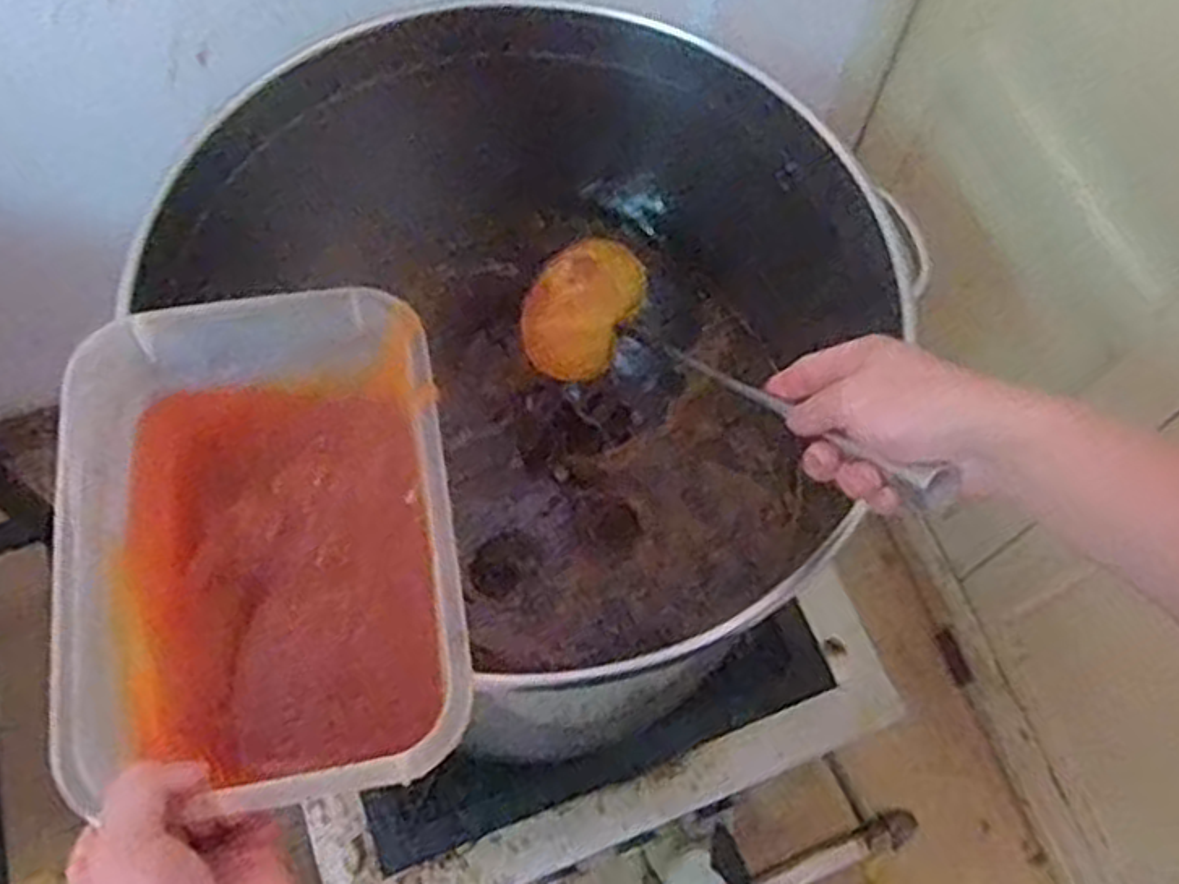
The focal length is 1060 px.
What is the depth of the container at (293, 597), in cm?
51.1
